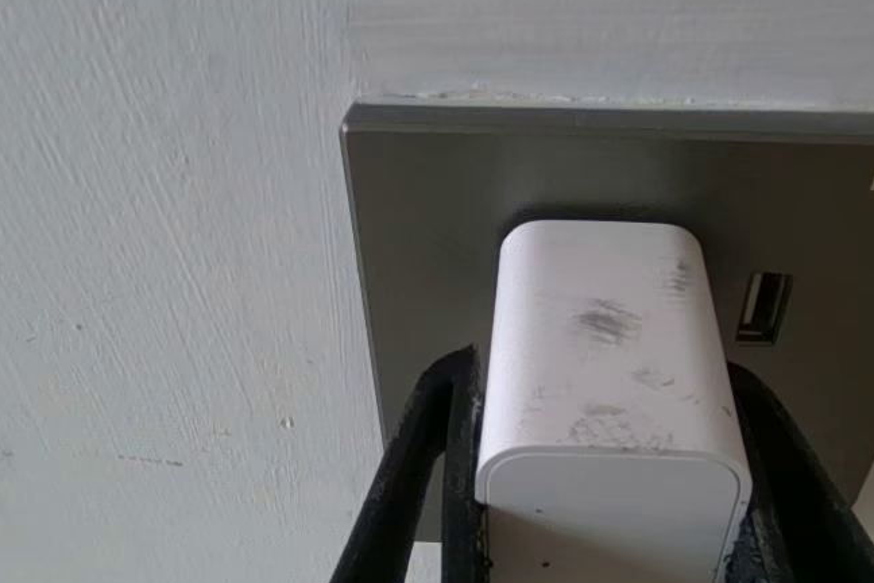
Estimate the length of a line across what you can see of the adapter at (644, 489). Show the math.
True size: about 3.0 cm
Opposite edges: (478, 499), (750, 484)
Size in the image = sqrt((750 - 478)^2 + (499 - 484)^2) = 272 px
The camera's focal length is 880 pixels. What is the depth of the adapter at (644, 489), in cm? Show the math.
Distance = focal length * true size / size in the image = 880 * 3.0 / 272 = 9.7 cm
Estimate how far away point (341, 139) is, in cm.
11.3
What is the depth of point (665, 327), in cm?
10.6
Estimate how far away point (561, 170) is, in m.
0.114
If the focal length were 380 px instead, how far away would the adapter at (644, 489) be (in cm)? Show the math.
Distance = focal length * true size / size in the image = 380 * 3.0 / 272 = 4.2 cm
